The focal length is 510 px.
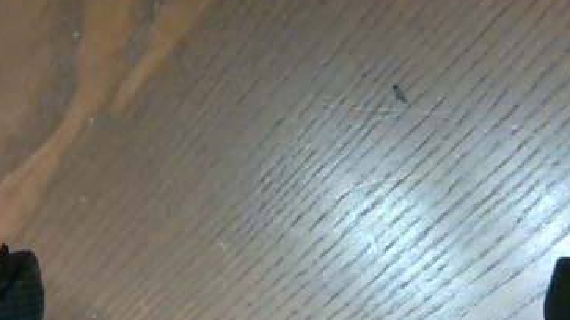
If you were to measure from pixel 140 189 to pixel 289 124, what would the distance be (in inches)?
2.44

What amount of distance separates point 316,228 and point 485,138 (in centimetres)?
6.8

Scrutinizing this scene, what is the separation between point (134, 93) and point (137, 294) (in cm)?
8.6

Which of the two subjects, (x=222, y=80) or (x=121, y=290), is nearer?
(x=222, y=80)

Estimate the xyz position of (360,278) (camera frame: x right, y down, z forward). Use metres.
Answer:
(0.029, 0.045, 0.199)

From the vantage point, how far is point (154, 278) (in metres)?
0.209

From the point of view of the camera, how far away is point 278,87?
0.169 m

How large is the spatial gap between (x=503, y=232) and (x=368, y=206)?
0.050m

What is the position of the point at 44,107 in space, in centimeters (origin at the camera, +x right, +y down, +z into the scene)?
(-8.5, -1.9, 18.1)

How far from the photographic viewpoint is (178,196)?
0.629ft

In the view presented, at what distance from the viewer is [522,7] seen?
15.1 cm

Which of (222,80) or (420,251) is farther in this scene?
(420,251)

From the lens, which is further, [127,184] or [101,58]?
[127,184]

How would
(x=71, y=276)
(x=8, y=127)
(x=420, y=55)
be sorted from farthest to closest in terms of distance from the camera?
(x=71, y=276) → (x=8, y=127) → (x=420, y=55)

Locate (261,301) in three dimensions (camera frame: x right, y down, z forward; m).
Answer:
(-0.009, 0.056, 0.208)

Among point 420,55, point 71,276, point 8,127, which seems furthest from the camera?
point 71,276

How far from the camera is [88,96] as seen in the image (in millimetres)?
178

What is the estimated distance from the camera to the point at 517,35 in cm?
15.5

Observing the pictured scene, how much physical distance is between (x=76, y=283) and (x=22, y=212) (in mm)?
36

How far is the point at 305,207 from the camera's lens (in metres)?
0.188

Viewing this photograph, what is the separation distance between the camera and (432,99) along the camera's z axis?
0.166m

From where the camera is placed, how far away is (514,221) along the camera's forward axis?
183mm

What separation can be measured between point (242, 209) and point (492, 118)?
0.093 metres
